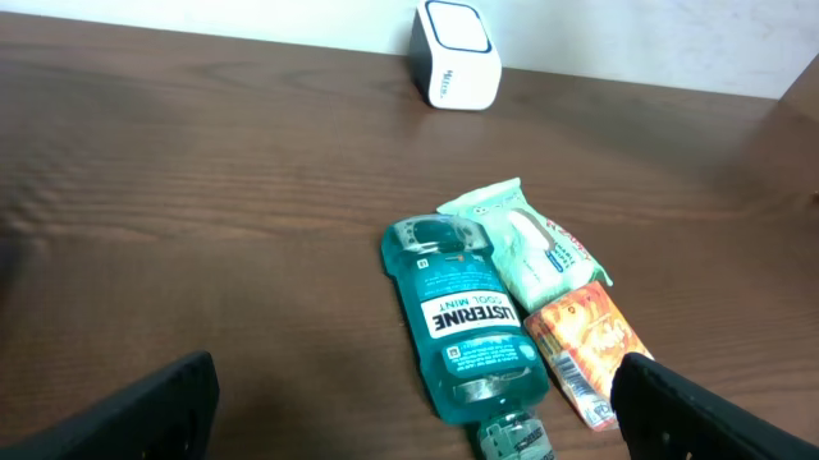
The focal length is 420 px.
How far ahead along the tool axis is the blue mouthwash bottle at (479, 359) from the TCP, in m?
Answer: around 0.092 meters
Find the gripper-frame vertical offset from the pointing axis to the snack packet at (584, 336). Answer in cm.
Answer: down by 8.7 centimeters
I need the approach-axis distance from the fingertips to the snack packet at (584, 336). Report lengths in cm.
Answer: around 11.6 centimeters
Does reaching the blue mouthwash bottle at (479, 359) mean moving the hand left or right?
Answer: right
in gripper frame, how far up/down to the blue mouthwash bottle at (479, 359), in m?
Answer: down by 0.081 meters
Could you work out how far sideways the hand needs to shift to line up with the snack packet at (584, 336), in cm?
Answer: right by 9.9 centimeters
